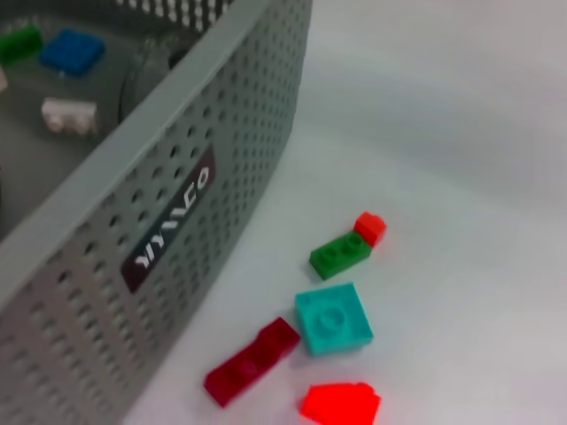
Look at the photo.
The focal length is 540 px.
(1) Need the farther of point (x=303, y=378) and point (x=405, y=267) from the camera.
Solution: point (x=405, y=267)
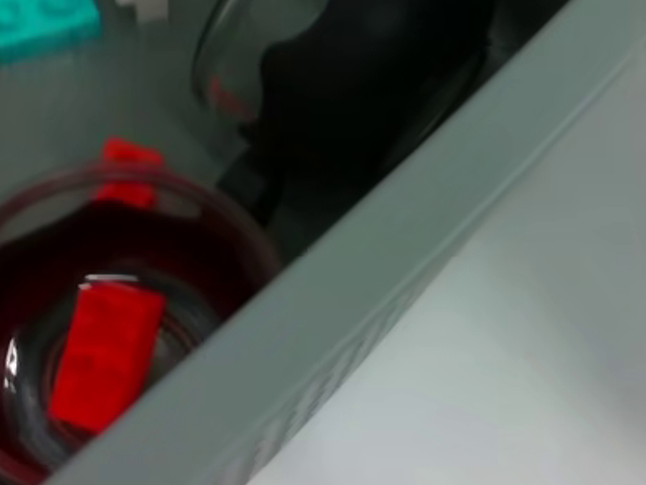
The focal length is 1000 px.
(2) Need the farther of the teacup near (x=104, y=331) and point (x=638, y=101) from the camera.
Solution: point (x=638, y=101)
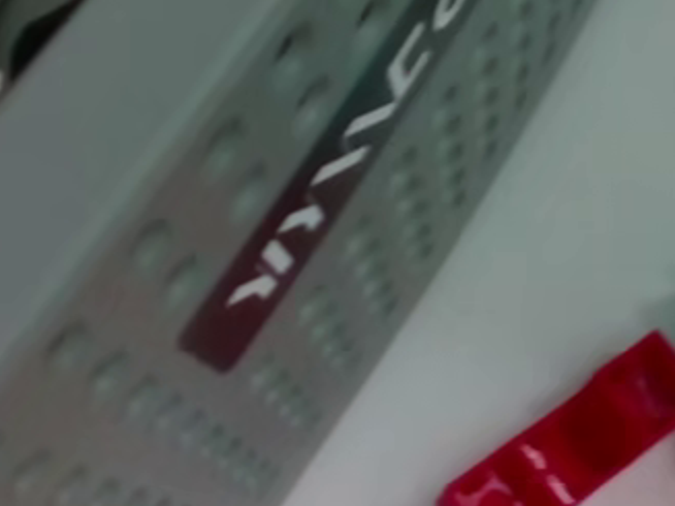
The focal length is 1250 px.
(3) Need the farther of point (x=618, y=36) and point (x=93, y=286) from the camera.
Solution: point (x=618, y=36)
